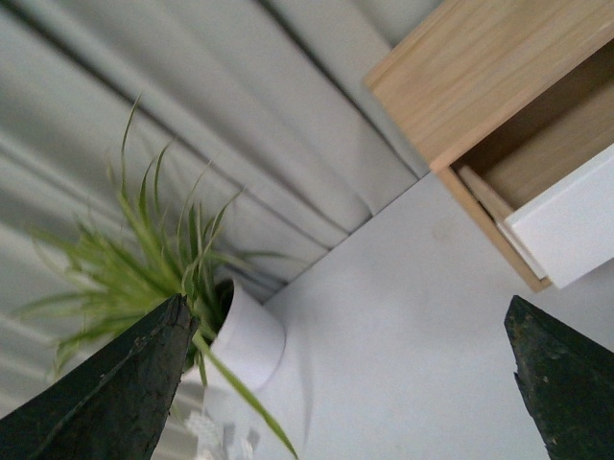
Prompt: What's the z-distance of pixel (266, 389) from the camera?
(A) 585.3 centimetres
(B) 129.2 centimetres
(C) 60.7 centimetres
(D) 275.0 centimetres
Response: (C)

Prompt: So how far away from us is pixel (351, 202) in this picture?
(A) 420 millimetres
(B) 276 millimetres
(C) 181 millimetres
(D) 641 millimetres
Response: (D)

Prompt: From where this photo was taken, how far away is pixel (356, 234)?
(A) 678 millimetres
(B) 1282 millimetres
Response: (A)

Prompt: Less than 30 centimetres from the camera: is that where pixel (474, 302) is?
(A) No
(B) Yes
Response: (A)

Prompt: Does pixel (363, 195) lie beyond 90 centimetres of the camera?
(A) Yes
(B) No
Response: (B)

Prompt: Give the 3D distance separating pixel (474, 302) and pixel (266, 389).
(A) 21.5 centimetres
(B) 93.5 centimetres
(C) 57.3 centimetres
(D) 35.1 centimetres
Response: (D)

